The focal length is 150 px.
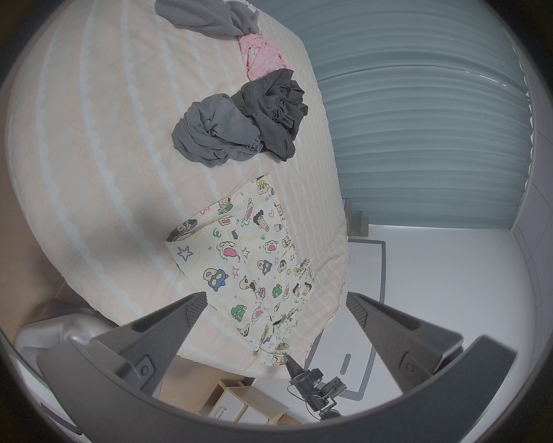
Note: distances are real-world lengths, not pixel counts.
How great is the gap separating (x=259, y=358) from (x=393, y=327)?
0.510 metres

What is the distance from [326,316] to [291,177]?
850 mm

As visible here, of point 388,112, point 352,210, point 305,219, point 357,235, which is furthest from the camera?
point 352,210

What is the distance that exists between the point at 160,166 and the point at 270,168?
290mm

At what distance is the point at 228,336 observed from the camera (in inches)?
11.52

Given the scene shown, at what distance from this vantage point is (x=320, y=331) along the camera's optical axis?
81.0 cm

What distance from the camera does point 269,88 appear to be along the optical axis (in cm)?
29.3

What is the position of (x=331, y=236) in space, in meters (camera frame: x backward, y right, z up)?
(-1.028, 0.399, -0.107)

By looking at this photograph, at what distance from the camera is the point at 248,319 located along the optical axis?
339 mm

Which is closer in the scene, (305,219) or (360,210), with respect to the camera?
(305,219)

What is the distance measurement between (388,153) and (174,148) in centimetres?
164.8

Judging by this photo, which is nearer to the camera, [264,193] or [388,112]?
[264,193]

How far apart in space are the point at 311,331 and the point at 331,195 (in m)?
0.892

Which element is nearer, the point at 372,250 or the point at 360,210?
the point at 372,250

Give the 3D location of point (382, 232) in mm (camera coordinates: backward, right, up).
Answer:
(-1573, 1296, -126)

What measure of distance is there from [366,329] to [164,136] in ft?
1.073

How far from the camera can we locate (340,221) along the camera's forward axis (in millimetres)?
1213

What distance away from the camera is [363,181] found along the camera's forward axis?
146.3 cm

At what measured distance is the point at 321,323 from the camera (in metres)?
0.788

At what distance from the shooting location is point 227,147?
0.847 feet

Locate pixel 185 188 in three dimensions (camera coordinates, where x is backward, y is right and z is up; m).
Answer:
(-0.225, -0.153, 0.055)

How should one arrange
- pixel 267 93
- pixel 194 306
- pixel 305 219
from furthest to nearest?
pixel 305 219 → pixel 267 93 → pixel 194 306

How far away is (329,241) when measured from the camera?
3.244 feet
